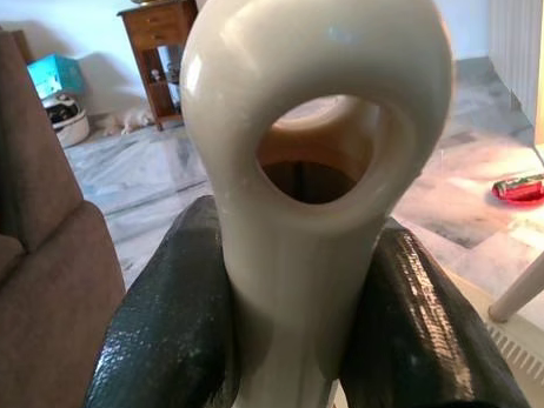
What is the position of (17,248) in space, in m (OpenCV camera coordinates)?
(-0.439, 0.077, 0.813)

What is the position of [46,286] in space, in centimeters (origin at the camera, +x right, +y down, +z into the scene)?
(-40.2, 14.7, 84.7)

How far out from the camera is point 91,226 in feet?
3.245

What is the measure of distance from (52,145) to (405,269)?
37.56 inches

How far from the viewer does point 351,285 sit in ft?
0.220

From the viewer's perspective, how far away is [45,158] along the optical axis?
88.0 centimetres

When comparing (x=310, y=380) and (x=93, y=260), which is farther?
(x=93, y=260)

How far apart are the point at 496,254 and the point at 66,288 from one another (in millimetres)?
1060

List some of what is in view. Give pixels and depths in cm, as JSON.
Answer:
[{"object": "cream looped plastic handle", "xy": [319, 158], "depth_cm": 6.7}]

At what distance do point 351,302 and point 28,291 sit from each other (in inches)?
34.15

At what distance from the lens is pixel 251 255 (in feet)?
0.207

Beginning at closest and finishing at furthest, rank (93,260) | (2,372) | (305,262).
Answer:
(305,262)
(2,372)
(93,260)

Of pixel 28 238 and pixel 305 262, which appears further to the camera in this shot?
pixel 28 238

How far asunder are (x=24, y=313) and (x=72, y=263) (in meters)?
0.138

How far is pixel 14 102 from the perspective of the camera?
82.5 centimetres

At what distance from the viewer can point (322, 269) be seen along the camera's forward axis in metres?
0.062

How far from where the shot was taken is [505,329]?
18.46 inches

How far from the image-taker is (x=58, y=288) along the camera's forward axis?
2.874ft
